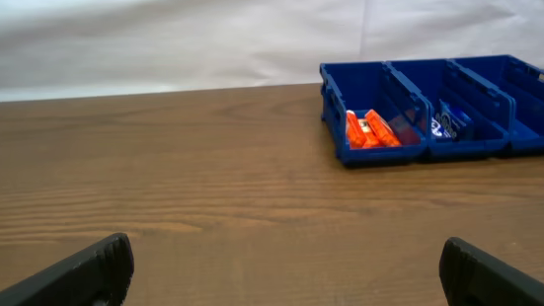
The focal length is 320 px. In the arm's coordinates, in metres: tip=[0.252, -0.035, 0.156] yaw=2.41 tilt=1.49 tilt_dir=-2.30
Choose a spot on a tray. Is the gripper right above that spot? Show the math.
Tray: at (444, 108)
Going straight down, the gripper lands: below the image
Offset right in the image ≈ 0.205 m
Offset up in the image ≈ 0.349 m
Image right, in the arm's axes = (cos(yaw), sin(yaw)) = (cos(2.41), sin(2.41)) = (-0.744, 0.668)
Image up, in the arm's axes = (-sin(yaw), cos(yaw)) = (-0.668, -0.744)
Move = offset right × image right + offset up × image up = 0.205 × (-0.744, 0.668) + 0.349 × (-0.668, -0.744) = (-0.386, -0.123) m
New position = tip + move = (0.252, -0.035) + (-0.386, -0.123) = (-0.134, -0.158) m
Distance to move = √((-0.386)² + (-0.123)²) = 0.405 m
Lined up (within 0.02 m)? 0.405 ≥ 0.02, so no
